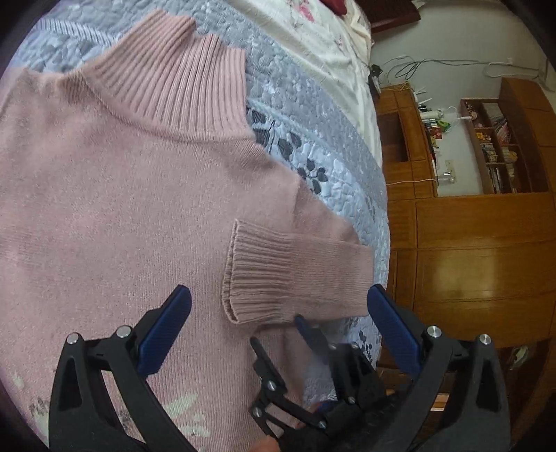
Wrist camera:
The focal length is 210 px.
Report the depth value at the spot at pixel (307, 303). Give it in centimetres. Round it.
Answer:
24 cm
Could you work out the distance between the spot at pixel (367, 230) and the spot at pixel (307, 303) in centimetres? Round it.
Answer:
26 cm
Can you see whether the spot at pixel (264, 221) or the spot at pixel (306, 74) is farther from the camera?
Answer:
the spot at pixel (306, 74)
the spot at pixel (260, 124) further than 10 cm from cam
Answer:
yep
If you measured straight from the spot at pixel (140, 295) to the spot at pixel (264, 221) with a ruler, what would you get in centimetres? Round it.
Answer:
13 cm
